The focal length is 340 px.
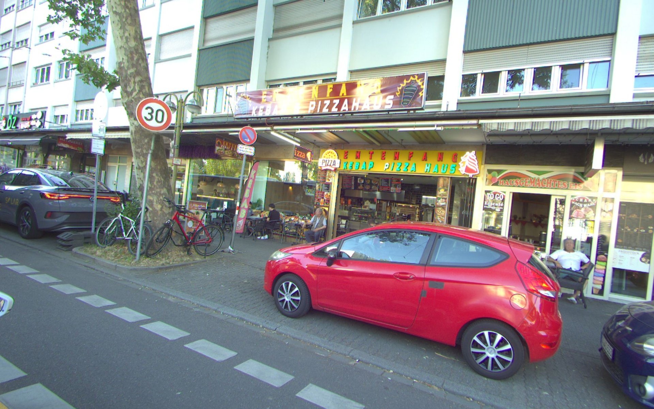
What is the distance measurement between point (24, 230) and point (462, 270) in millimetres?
9227

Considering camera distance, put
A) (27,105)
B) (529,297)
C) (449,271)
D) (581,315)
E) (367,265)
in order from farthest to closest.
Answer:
(27,105)
(581,315)
(367,265)
(449,271)
(529,297)

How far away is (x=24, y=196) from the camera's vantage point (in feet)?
25.2

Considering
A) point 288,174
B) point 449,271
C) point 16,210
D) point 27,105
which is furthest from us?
point 27,105

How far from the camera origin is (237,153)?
12063 millimetres

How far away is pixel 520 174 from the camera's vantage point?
27.5 feet

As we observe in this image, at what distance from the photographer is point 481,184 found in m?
8.82

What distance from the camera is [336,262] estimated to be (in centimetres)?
427

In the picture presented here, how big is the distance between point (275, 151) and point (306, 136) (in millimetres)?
2226

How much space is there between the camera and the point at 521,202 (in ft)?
42.0

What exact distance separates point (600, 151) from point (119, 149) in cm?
1965

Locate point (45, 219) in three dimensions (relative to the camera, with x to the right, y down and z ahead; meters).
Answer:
(-6.33, 0.12, 7.52)

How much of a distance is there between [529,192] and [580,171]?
1117 millimetres

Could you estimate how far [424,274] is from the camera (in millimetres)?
3772

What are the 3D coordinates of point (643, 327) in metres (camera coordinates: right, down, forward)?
(2.91, 1.01, 3.09)

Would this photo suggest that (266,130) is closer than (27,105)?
Yes

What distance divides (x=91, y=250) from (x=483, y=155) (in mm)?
9453

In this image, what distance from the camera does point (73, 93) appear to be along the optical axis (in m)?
19.6

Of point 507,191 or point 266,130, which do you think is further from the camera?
point 266,130

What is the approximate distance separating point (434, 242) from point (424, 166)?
19.7 feet

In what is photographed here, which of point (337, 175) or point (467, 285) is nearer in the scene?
point (467, 285)

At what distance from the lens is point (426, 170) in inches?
372

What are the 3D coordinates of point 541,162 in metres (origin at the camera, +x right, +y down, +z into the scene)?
(5.17, -1.20, 8.17)
